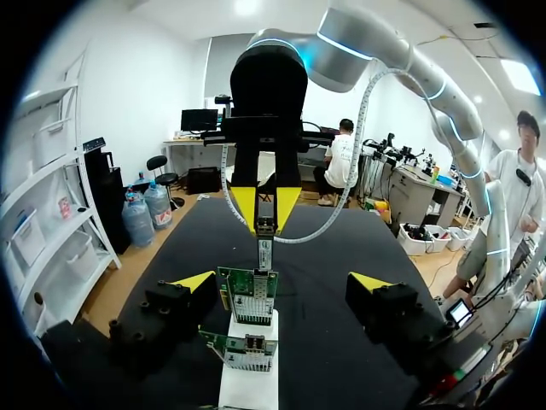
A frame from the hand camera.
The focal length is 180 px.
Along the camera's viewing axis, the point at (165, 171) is 2.26m out.
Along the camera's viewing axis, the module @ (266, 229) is 0.14m out.
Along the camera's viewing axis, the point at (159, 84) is 1.57m out.
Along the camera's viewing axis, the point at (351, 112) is 2.46m out.
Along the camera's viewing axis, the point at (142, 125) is 1.56m out.
